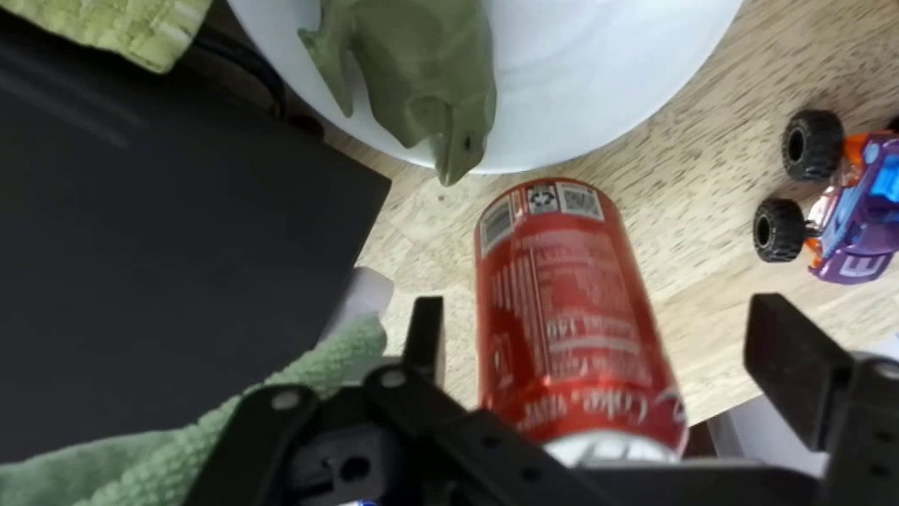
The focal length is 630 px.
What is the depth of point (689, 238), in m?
0.293
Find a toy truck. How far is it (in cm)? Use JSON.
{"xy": [877, 197], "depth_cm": 22.7}
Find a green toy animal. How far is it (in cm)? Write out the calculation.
Pixel: (423, 51)
Endpoints: (313, 62), (492, 62)
Span in pixels = 492 − 313 = 179 px
Real span ≈ 5.7 cm
Distance from the camera = focal length × real span / span in pixels = 630 × 5.7 / 179 = 20.1 cm
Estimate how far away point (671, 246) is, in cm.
29.6
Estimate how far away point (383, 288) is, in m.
0.224
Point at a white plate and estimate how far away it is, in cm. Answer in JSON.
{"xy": [612, 102], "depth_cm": 23.0}
